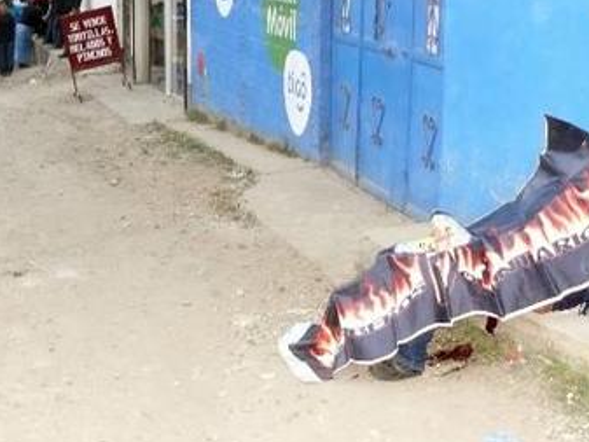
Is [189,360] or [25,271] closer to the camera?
[189,360]

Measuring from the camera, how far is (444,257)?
17.2 feet

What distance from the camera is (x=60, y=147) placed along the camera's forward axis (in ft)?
40.7

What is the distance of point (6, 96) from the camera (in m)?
17.0

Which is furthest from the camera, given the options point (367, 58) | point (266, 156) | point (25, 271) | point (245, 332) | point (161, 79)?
point (161, 79)

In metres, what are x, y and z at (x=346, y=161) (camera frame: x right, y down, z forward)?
(0.43, -0.49, 9.66)

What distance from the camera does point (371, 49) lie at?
893cm

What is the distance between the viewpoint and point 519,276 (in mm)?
5274

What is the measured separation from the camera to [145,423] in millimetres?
4955

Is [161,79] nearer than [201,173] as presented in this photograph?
No

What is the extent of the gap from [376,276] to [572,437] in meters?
1.13

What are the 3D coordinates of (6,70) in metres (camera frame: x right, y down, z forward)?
(-4.99, -2.60, 19.97)

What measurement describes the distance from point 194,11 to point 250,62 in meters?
2.20

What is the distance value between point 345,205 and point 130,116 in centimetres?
598

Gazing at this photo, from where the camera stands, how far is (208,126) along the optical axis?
13.1 meters

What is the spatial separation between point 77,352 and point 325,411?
1.50m

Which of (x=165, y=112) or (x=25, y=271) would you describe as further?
(x=165, y=112)

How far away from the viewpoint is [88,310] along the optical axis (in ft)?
21.7

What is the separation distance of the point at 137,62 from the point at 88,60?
724mm

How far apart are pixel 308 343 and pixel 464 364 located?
74 centimetres

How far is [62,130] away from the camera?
44.6 ft

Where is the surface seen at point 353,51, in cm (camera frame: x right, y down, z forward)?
(47, -135, 927)

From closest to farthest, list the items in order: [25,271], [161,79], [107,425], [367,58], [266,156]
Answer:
[107,425] < [25,271] < [367,58] < [266,156] < [161,79]
